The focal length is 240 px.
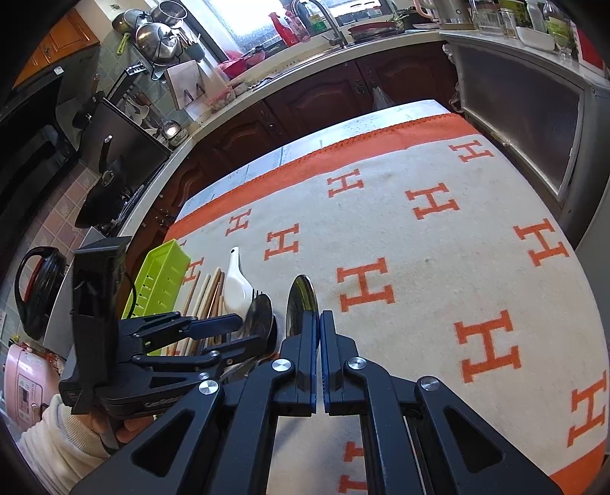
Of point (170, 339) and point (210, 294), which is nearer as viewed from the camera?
point (170, 339)

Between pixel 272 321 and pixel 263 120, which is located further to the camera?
pixel 263 120

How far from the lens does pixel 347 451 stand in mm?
126

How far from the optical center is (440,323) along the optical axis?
5.92 inches

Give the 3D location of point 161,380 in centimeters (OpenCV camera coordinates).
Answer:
(-9.7, 7.5, 11.0)

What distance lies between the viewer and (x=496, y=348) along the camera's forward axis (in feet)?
0.391

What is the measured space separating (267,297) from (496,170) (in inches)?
11.38

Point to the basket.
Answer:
[159, 273]

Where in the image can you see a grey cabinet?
(527, 125)

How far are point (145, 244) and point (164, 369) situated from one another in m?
0.597

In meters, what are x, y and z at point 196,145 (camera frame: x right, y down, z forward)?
(-0.512, -0.495, 0.821)

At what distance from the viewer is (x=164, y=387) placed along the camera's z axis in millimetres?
102

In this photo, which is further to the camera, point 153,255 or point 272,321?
point 153,255

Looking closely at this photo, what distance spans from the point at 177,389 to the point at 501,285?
236 millimetres

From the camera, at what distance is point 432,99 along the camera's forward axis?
671mm

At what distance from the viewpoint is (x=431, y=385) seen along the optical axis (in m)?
0.064

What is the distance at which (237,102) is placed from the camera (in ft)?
2.373

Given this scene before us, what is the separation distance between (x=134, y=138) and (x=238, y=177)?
2.270 ft

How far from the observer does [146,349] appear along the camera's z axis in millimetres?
144
